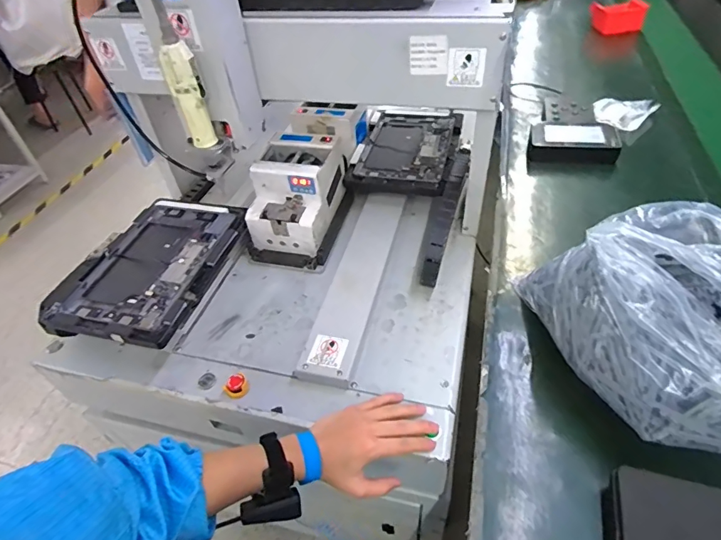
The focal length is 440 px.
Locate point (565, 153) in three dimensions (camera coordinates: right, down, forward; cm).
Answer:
(39.8, -22.7, 84.5)

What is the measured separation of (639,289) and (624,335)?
1.94 inches

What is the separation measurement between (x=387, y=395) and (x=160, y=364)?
1.129 feet

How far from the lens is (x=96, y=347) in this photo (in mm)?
679

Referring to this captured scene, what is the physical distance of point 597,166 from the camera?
0.85 meters

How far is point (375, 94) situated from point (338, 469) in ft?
1.73

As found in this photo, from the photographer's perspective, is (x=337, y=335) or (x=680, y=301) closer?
(x=680, y=301)

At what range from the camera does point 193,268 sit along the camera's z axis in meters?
0.66

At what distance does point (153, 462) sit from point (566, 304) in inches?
18.41

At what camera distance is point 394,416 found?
54.4cm

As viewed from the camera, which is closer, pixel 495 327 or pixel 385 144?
pixel 495 327

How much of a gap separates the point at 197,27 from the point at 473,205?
48.6 centimetres

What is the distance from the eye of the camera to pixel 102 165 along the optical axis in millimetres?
2132

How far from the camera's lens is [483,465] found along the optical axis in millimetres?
484

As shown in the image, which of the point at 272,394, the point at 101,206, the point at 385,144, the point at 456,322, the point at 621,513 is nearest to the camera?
the point at 621,513

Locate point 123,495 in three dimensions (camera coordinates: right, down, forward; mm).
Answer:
(-210, 200, 386)

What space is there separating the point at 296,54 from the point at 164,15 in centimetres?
17.8

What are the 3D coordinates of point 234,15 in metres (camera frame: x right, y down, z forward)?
(-0.168, -0.339, 0.580)

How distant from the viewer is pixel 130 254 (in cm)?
70.9

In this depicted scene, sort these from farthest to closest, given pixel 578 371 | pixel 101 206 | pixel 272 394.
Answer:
pixel 101 206
pixel 272 394
pixel 578 371

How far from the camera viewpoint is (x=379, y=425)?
527 mm

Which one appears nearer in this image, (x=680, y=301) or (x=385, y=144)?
(x=680, y=301)

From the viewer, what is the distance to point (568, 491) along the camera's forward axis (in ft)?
1.52
